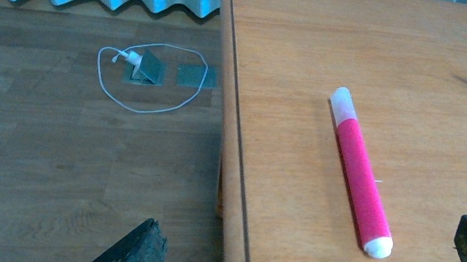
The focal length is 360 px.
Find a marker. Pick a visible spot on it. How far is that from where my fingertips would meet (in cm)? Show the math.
Where the fingertips would meet: pixel (307, 228), depth: about 10.2 cm
Marker: pixel (361, 172), depth: about 20.9 cm
Forward = object depth - fingertip depth = 20.9 - 10.2 = 10.7 cm
Right of the fingertips: about 4.3 cm
Down from the fingertips: about -1.3 cm
Distance = sqrt(forward^2 + right^2 + down^2) = sqrt(10.7^2 + 4.3^2 + (-1.3)^2) = 11.6 cm
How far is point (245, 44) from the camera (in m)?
0.31
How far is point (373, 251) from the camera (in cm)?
18.1
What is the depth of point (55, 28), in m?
1.10
